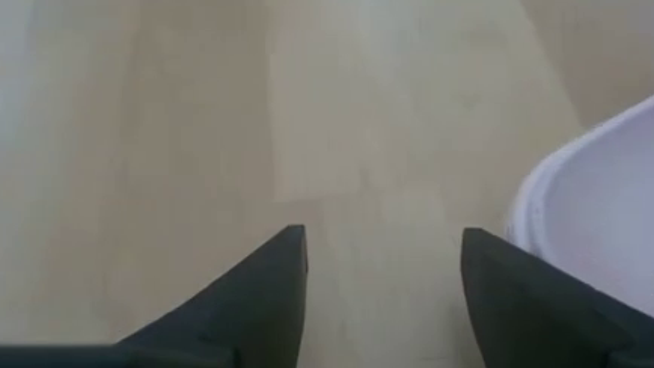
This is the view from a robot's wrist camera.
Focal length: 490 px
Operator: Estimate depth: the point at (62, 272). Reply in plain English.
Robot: The z-distance from the camera to the point at (62, 272) is 13.4 centimetres.
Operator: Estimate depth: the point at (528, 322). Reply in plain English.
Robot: The z-distance from the camera to the point at (528, 322) is 7.6 centimetres.
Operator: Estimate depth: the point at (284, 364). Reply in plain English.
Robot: The z-distance from the camera to the point at (284, 364) is 9.1 centimetres.
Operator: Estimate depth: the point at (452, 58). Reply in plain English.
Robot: The z-distance from the camera to the point at (452, 58) is 16.9 centimetres.
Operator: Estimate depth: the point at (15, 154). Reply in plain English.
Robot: The z-distance from the camera to the point at (15, 154) is 15.7 centimetres.
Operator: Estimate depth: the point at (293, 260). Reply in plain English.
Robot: The z-distance from the camera to the point at (293, 260) is 9.3 centimetres.
